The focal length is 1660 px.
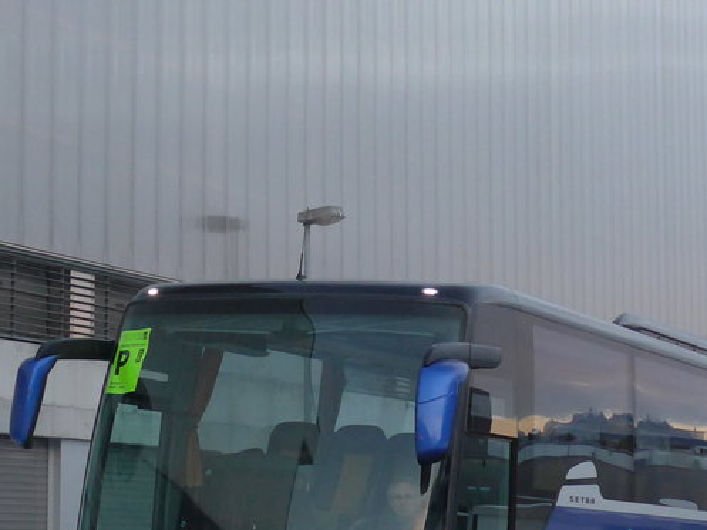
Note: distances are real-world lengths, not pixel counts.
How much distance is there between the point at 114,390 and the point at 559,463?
108 inches

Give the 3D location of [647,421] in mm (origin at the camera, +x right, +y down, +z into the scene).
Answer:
(2053, 1093, 11557)

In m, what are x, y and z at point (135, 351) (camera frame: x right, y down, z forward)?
(-1.26, 0.50, 9.58)

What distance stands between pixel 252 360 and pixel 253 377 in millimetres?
115

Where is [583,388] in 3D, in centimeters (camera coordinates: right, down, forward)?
(148, 80, 1063)

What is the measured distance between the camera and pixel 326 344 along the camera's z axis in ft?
30.3

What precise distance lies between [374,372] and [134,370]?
145 centimetres

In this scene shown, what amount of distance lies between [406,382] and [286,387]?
659mm

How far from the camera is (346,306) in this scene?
30.8 ft

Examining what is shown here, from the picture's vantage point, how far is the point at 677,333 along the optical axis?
44.8ft

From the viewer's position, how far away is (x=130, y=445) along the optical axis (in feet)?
30.8

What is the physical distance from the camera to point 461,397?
8936 millimetres

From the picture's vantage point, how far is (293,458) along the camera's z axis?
8.87 meters

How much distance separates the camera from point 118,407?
377 inches

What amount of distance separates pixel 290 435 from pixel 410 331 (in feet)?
2.99

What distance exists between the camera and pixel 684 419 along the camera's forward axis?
40.1 feet

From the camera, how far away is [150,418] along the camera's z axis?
9.42 m

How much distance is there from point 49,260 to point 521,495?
7.75 m
